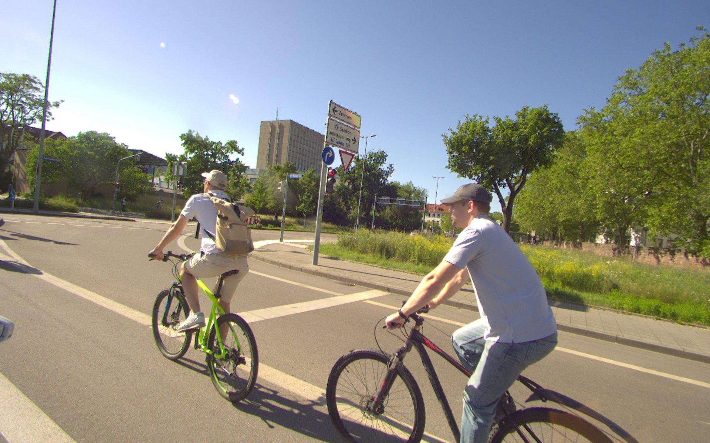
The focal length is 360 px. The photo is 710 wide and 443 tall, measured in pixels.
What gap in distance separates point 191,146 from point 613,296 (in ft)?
187

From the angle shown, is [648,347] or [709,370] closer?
[709,370]

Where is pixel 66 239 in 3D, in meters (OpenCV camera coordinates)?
(-9.31, 0.25, 11.73)

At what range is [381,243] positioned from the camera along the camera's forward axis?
15.2 metres

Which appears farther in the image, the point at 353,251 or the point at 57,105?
the point at 57,105

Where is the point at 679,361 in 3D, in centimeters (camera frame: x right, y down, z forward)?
(551, 215, 624)

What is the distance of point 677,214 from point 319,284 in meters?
32.0

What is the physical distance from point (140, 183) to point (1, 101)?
2893 centimetres

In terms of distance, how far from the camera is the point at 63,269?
286 inches

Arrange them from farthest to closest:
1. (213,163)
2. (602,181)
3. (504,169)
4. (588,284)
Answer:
(213,163) → (602,181) → (504,169) → (588,284)

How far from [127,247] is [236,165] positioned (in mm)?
44556

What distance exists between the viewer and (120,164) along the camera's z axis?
38516 millimetres

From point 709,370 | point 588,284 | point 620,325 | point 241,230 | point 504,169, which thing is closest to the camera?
point 241,230

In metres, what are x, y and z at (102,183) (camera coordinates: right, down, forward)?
(-32.53, -5.92, 46.70)

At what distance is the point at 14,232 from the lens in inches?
454

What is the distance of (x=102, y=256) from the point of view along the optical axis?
31.4 feet

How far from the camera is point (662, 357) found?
6.41 metres

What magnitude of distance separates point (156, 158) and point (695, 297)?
80862 mm

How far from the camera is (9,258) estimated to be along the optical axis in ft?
24.9

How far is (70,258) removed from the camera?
333 inches

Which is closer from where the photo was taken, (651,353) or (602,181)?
(651,353)

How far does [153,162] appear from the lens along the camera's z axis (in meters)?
72.8

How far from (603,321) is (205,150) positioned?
55598 millimetres
